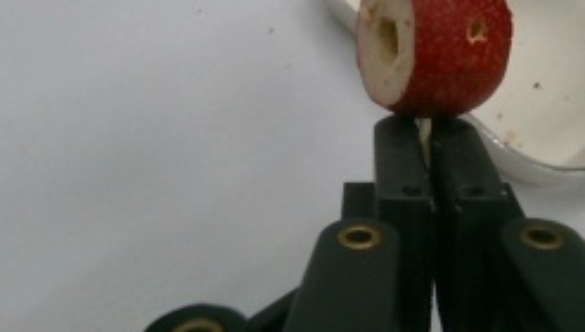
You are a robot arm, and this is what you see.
- For my depth test, please say which of the surface at column 22, row 299 and the thin wooden skewer @ column 422, row 131 is the farther object.
= surface at column 22, row 299
- distance from camera to the surface at column 436, row 179 (millimetres)? A rough figure will do.
= 82
- At what distance from the camera does the surface at column 65, row 131 appear (millimetres)? A rough figure will do.
= 184
- the depth at the surface at column 13, row 169 (millimetres)? A rough figure will do.
= 175
- The surface at column 155, row 307 and the surface at column 436, row 103: which of them is farther from the lens?
= surface at column 155, row 307
- Please tell me the depth of the surface at column 311, row 179 as seen from the camera. Measure in millimetres. A rough figure will do.
= 175
- I want to know how far the surface at column 22, row 299 is from the thin wooden skewer @ column 422, row 131. Measure in millimetres. A rough figure will do.
= 120
- Between the surface at column 436, row 103 and the surface at column 436, row 179, how far is it (millimetres)? A rough figure will do.
= 13
